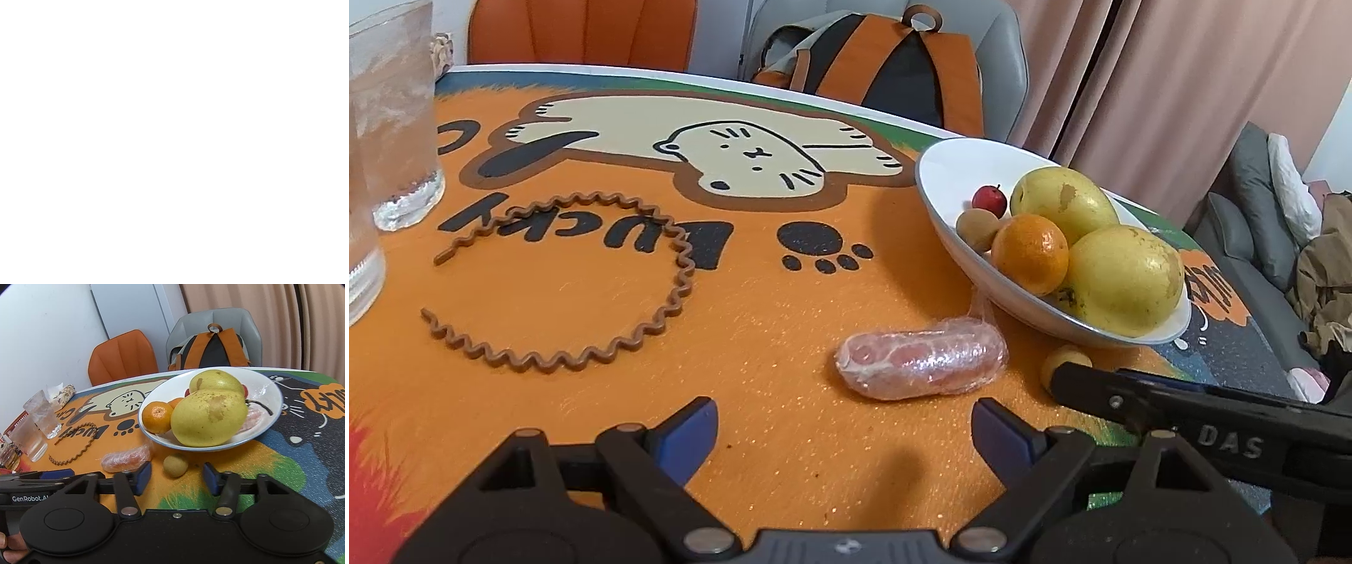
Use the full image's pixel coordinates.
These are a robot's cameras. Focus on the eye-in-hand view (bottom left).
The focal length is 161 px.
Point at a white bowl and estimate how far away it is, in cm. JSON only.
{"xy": [274, 407], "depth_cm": 16.9}
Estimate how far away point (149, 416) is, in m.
0.185
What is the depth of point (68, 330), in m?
0.726
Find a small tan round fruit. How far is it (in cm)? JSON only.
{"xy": [175, 465], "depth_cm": 16.5}
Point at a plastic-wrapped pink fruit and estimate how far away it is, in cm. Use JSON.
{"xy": [126, 460], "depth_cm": 18.7}
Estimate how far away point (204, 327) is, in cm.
67.3
